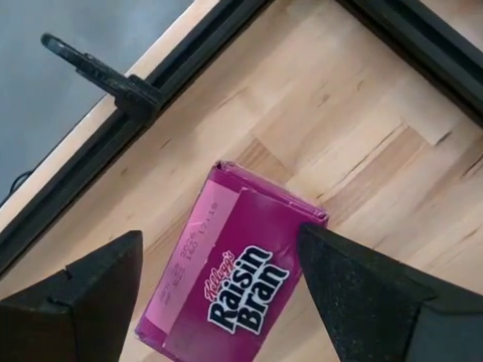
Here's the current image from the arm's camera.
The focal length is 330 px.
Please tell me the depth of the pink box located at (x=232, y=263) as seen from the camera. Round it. 5 inches.
